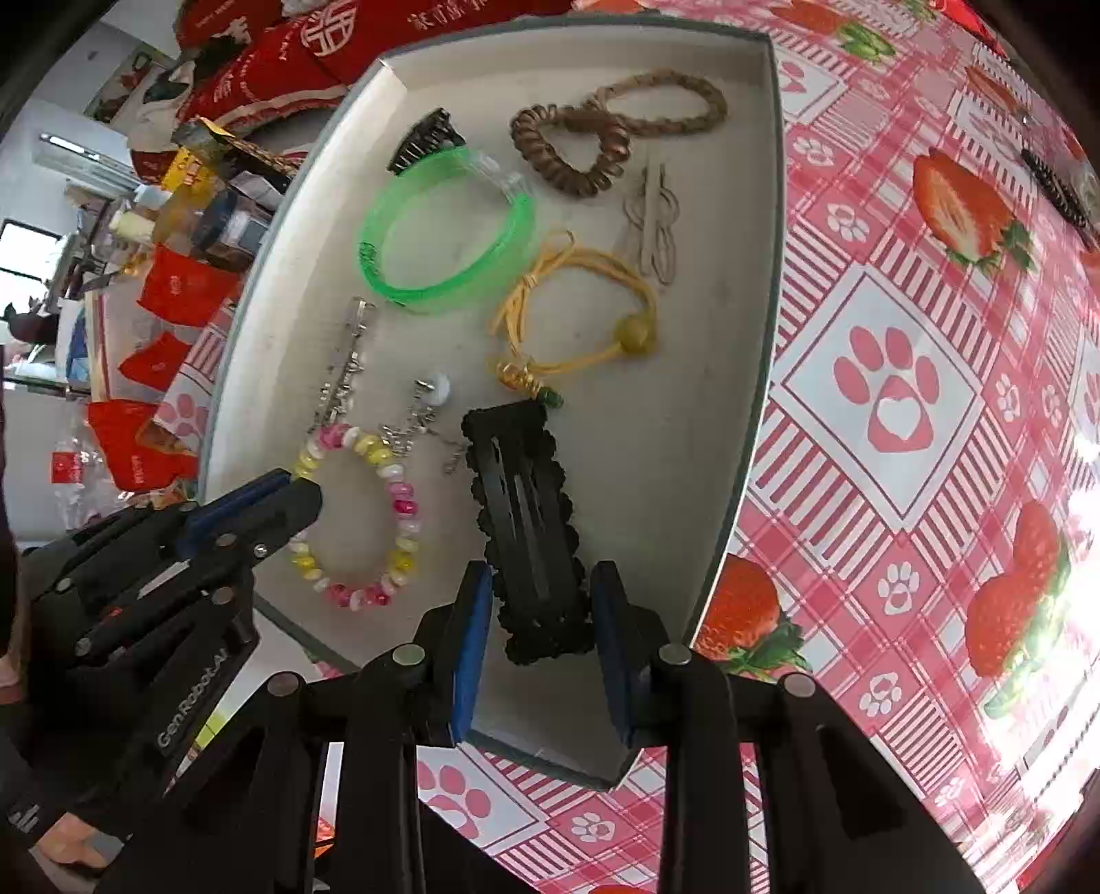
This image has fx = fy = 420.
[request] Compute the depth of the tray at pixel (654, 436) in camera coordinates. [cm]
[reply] ~12.6 cm
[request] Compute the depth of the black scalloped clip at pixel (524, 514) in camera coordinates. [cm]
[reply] ~12.8 cm
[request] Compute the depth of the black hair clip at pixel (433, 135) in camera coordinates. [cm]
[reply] ~14.2 cm
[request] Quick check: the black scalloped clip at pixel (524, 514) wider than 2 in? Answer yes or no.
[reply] No
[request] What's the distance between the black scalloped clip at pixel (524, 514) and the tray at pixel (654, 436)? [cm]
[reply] ~4.6 cm
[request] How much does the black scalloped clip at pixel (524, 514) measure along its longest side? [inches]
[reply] ~3.1 in
